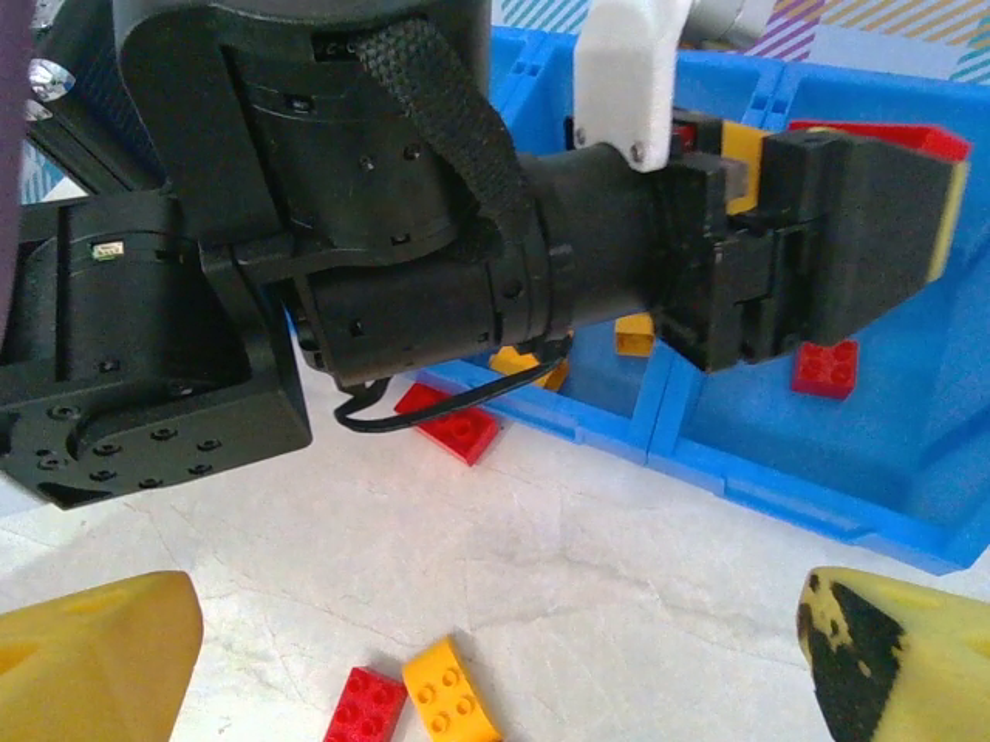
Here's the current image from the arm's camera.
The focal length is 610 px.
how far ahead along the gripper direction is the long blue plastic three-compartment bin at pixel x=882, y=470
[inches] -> 8.7 inches
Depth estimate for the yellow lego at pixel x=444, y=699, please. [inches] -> 13.1 inches
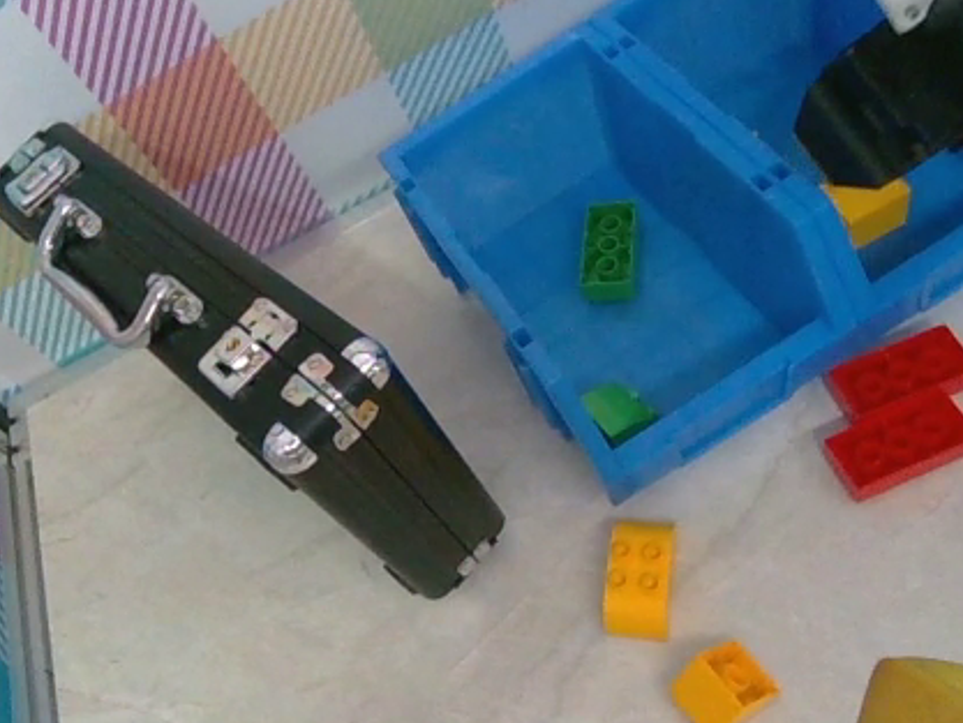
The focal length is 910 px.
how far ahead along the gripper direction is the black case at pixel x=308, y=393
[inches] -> 9.7 inches
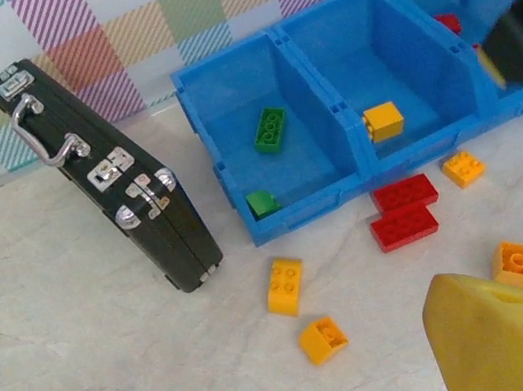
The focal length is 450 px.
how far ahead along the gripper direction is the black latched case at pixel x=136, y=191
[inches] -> 10.0 inches
